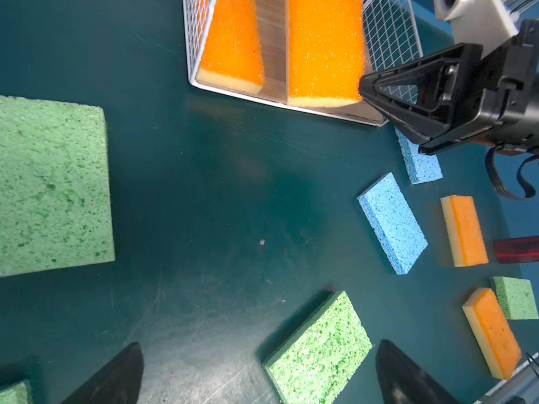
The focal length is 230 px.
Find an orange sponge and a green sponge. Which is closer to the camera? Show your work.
Orange sponge: pixel (324, 26), depth ≈ 20.8 cm
Green sponge: pixel (46, 210), depth ≈ 15.8 cm
Depths: 15.8 < 20.8
Answer: green sponge
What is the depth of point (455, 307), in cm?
38.0
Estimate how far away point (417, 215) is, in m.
0.38
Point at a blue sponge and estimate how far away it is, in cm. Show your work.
Position in the image: (382, 200)
Opposite edges: (373, 184), (414, 262)
Size in pixels = √((414 - 373)² + (262 - 184)²) = 88 px
Physical size ≈ 11.9 cm
Depth = focal length × physical size / size in pixels = 230 × 11.9 / 88 = 31.1 cm
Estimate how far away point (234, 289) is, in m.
0.23
